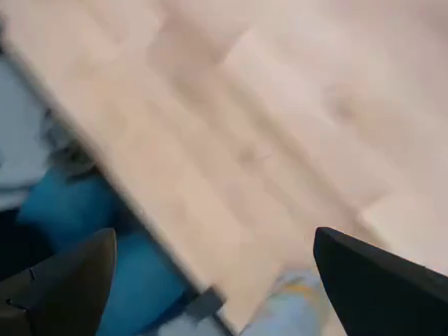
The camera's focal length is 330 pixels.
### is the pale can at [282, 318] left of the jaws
nope

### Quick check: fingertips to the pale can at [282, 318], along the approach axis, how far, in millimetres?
around 102 millimetres

